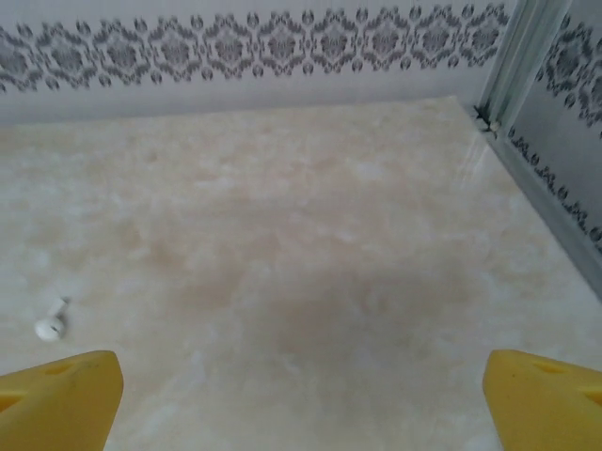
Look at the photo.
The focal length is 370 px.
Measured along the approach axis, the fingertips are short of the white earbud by 13.5 cm.
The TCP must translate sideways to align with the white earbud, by 17.9 cm left.
